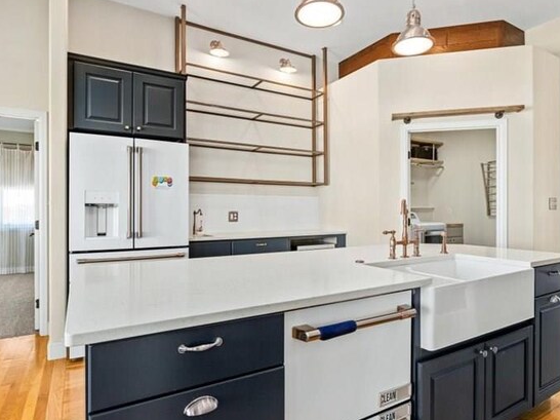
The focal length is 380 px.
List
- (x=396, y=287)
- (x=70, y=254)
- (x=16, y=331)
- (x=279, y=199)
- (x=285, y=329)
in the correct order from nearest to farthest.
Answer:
(x=285, y=329), (x=396, y=287), (x=70, y=254), (x=16, y=331), (x=279, y=199)

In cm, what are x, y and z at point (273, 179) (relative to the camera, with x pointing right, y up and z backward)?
(-8, 37, -464)

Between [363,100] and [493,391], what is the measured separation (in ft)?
10.8

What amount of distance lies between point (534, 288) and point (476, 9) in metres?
3.09

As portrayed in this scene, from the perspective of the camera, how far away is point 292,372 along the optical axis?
1188 millimetres

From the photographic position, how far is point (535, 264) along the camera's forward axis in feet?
6.41

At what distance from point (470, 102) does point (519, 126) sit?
0.54 meters

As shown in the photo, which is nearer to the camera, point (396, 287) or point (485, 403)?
point (396, 287)

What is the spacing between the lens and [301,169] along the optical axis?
15.9 ft

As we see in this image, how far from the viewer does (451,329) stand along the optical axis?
1.47 meters

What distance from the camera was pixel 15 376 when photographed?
2.71 meters

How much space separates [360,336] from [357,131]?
335 centimetres

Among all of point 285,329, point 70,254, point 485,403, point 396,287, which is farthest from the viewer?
point 70,254

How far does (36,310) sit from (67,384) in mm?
1413

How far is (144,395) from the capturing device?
95 cm

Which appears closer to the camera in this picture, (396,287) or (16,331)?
(396,287)

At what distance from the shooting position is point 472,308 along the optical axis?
1.53m

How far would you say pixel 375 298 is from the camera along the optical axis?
4.50 ft

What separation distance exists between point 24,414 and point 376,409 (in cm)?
207

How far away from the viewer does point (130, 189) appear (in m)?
3.13

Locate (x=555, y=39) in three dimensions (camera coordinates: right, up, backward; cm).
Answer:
(292, 180, -399)

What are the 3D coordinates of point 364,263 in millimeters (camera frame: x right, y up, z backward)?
(427, -270, -1897)

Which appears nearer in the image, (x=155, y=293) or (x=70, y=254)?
(x=155, y=293)
